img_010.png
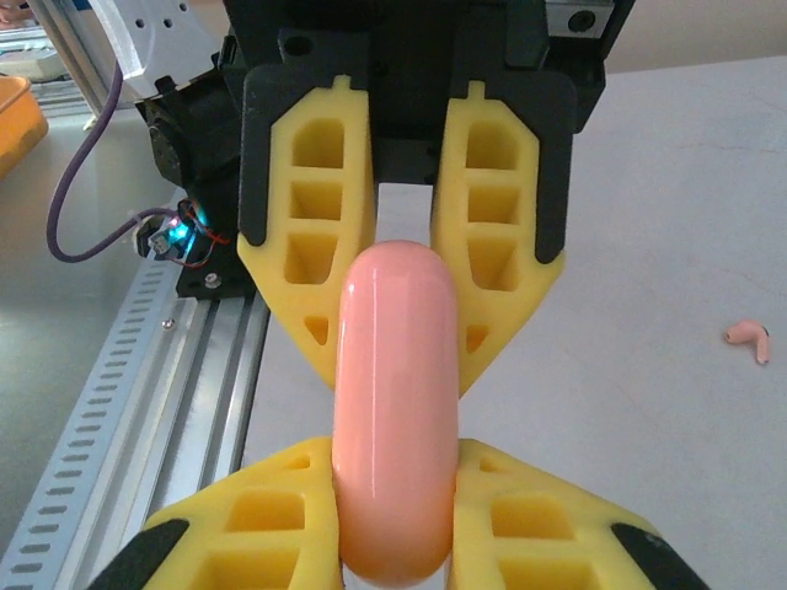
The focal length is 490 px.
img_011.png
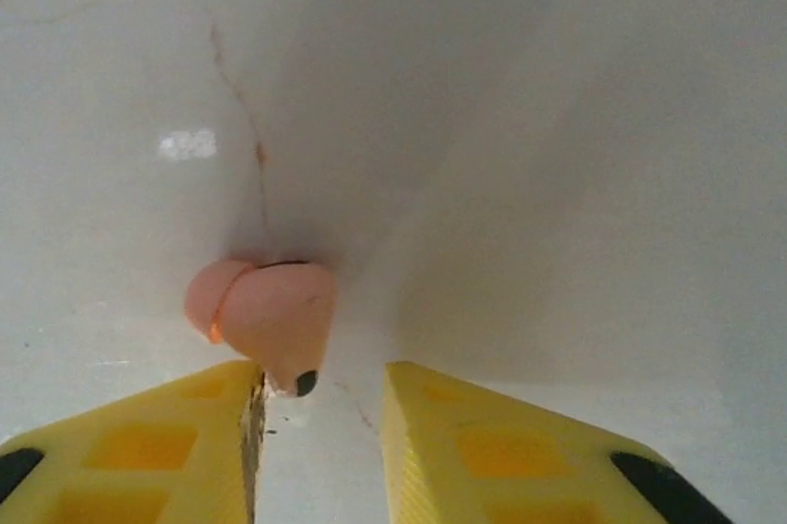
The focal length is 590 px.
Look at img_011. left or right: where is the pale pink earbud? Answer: left
